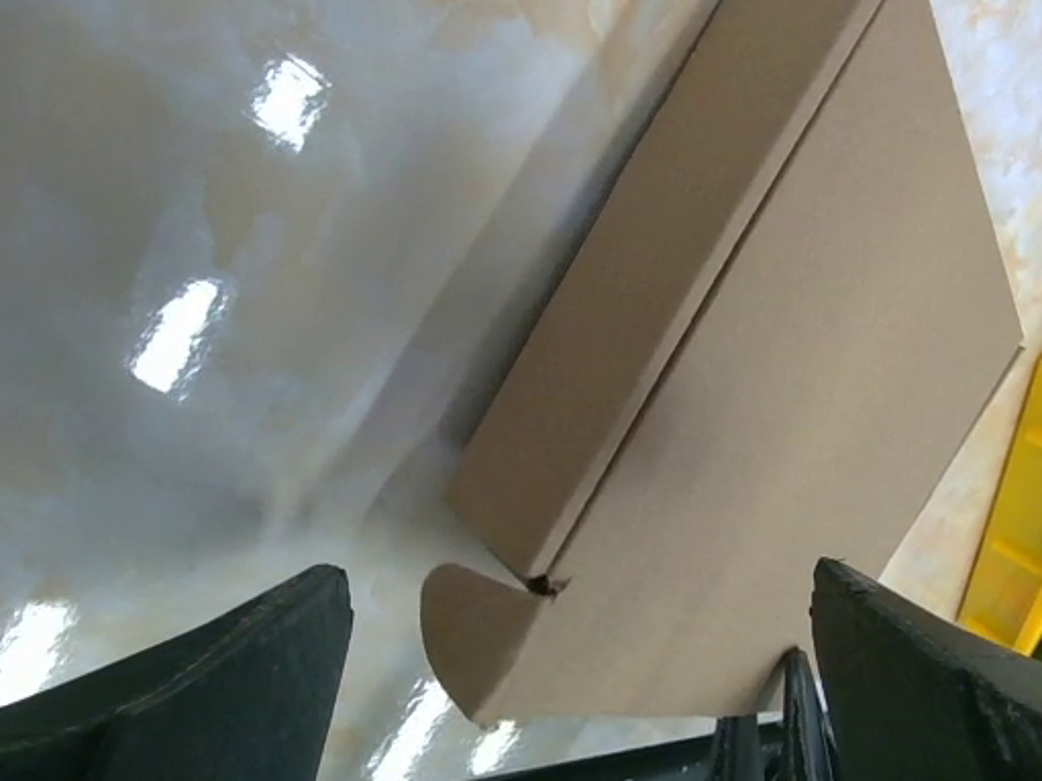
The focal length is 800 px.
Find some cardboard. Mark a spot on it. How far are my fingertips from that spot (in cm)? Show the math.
Where the fingertips would meet: at (576, 581), depth ~ 14.9 cm
Cardboard: at (771, 345), depth ~ 16.7 cm
Forward = object depth - fingertip depth = 16.7 - 14.9 = 1.8 cm
Right of the fingertips ~ 4.1 cm
Down from the fingertips ~ -4.7 cm
Straight-line distance = sqrt(forward**2 + right**2 + down**2) = sqrt(1.8**2 + 4.1**2 + (-4.7)**2) = 6.5 cm
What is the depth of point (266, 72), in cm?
11.1
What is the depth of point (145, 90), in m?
0.104
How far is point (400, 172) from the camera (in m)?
0.133
